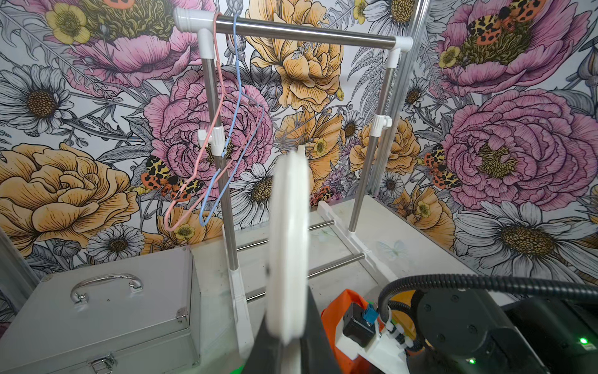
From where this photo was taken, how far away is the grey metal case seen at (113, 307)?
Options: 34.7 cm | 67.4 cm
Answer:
34.7 cm
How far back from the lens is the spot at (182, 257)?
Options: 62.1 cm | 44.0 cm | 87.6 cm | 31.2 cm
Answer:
44.0 cm
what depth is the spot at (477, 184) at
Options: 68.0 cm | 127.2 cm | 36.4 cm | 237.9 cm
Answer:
68.0 cm
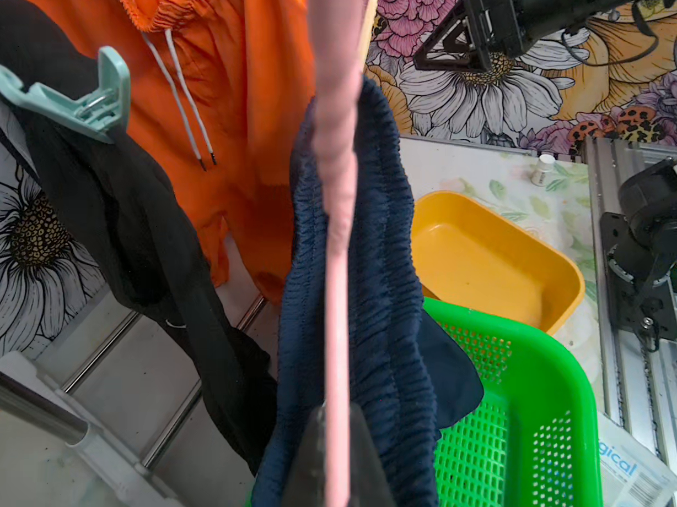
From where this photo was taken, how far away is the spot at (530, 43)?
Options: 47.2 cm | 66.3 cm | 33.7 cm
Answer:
33.7 cm
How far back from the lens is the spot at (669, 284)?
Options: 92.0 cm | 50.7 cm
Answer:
50.7 cm
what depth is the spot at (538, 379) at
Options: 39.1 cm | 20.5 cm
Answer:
39.1 cm
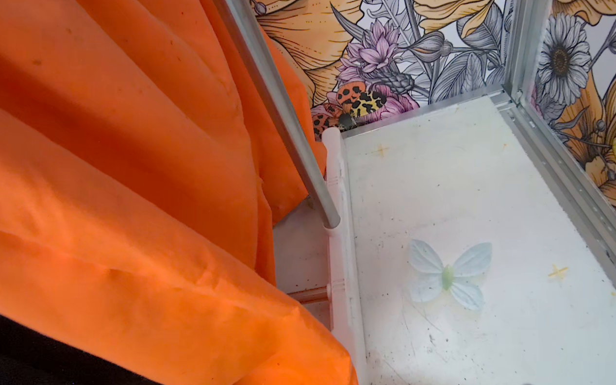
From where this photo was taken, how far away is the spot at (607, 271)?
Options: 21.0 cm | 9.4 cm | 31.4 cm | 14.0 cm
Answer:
31.4 cm
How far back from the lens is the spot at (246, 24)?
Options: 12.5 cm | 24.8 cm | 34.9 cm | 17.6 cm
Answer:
24.8 cm
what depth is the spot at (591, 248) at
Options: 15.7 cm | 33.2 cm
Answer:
33.2 cm
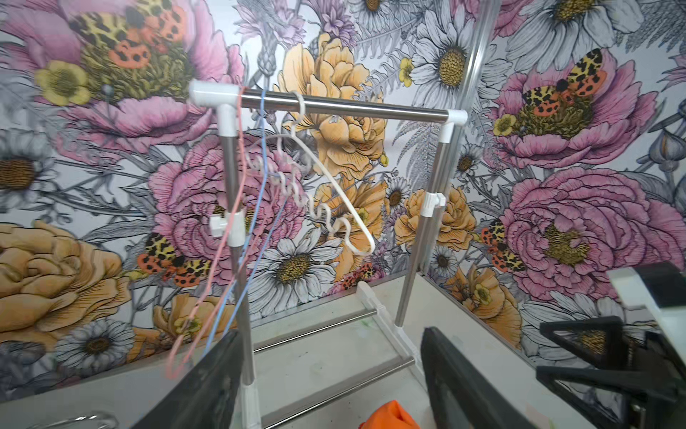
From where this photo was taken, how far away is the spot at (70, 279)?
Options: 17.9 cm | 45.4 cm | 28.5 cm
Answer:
45.4 cm
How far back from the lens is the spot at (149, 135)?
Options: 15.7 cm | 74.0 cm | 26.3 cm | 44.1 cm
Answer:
44.1 cm
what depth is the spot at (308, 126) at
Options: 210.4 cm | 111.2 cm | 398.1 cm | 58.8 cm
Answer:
58.8 cm
